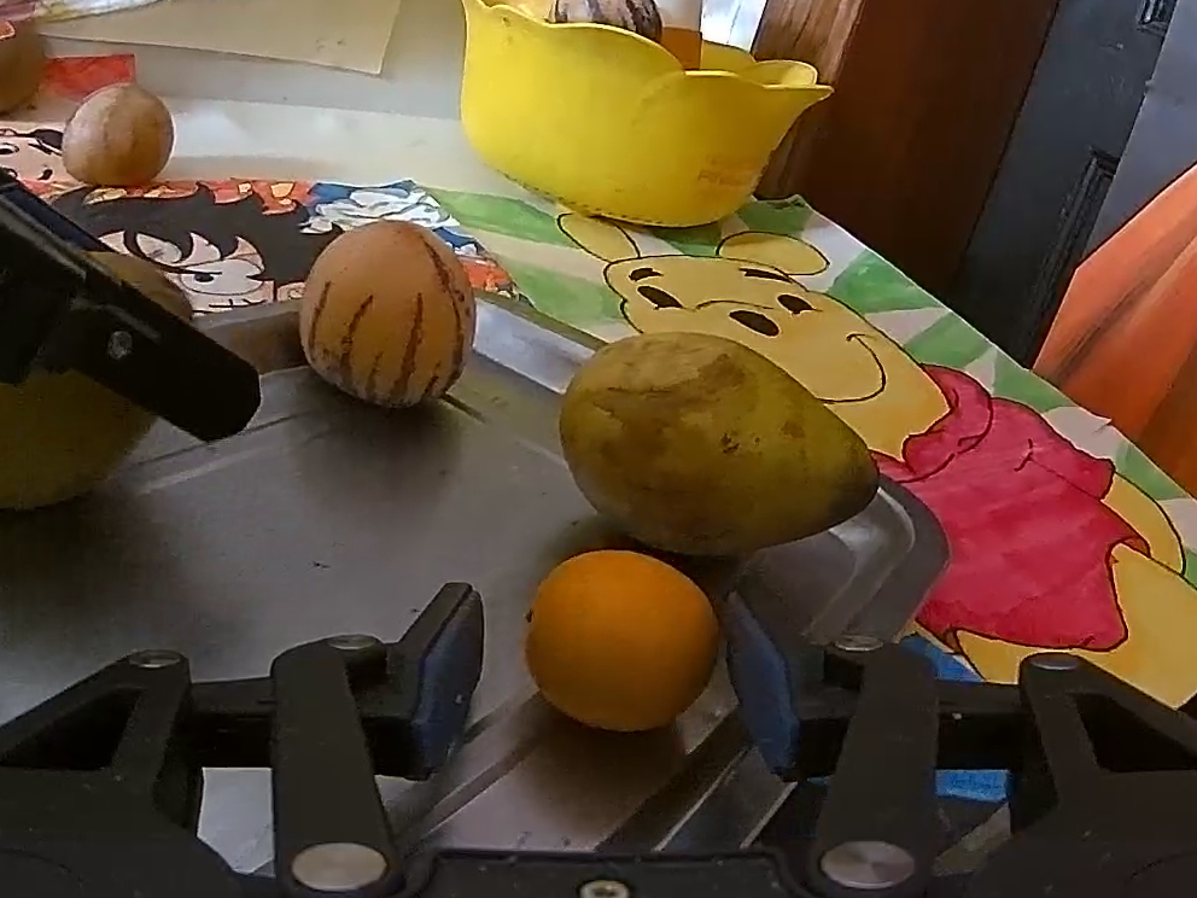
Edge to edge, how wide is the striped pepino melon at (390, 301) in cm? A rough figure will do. 5cm.
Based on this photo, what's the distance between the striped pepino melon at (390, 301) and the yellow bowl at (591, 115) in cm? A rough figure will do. 21cm.
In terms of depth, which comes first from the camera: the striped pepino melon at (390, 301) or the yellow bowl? The striped pepino melon.
